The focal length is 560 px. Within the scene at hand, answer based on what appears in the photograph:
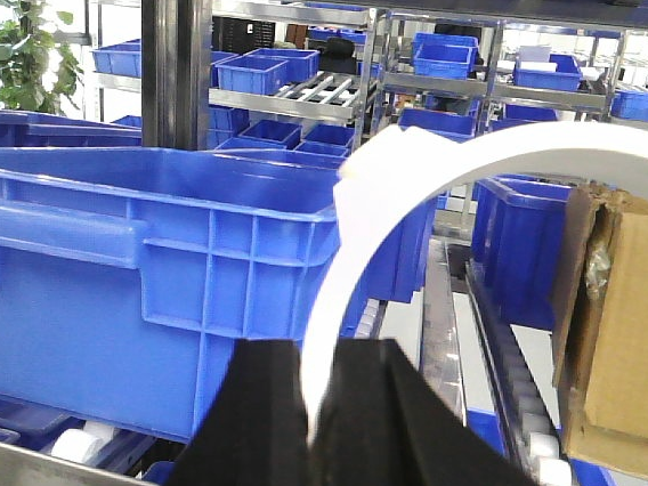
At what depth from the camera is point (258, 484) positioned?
0.07 m

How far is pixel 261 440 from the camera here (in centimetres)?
8.2

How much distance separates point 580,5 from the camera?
95.7 cm

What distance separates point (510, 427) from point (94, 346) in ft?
1.19

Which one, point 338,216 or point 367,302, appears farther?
point 367,302

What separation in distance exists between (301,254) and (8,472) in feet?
0.66

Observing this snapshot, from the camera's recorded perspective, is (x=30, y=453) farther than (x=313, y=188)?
No

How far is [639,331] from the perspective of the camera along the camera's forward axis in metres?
0.41

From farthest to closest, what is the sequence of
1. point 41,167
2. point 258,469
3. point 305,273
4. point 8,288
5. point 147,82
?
point 147,82 > point 41,167 > point 8,288 > point 305,273 > point 258,469

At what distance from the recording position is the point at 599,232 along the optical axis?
47.1 cm

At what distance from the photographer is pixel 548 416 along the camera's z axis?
522 mm

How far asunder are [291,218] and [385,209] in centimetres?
19.6

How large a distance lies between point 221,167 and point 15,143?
41.6 centimetres

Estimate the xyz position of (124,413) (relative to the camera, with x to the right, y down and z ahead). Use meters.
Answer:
(-0.131, 0.112, 0.375)

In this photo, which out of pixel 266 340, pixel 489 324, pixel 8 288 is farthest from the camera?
pixel 489 324

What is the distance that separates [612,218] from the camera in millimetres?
444

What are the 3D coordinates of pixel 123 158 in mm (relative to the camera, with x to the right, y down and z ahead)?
(-239, -102, 670)

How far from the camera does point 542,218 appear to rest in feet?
2.29

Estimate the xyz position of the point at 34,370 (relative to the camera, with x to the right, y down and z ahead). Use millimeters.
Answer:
(-197, 86, 387)

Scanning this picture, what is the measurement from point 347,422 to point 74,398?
0.35 metres

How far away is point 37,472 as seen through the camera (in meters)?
0.32

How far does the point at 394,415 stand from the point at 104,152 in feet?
2.02
